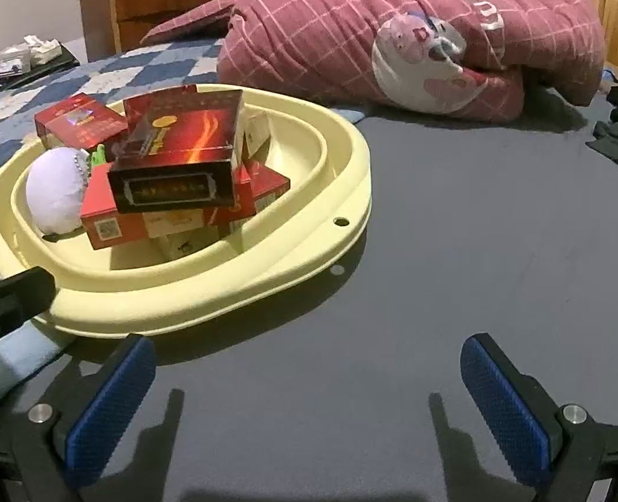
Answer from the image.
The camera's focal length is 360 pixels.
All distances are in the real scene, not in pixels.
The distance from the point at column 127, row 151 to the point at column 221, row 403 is 118 mm.
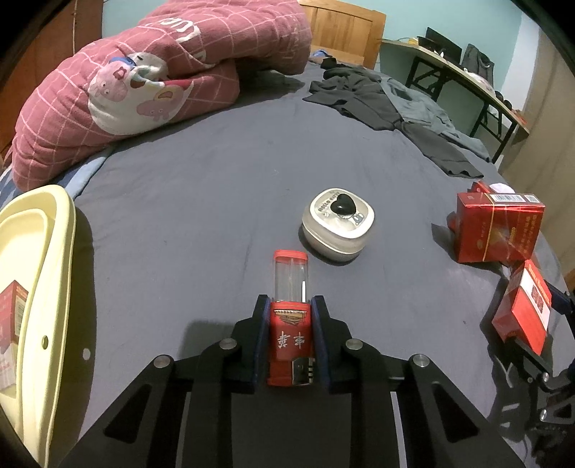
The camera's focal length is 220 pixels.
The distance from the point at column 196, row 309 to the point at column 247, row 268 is 39 mm.
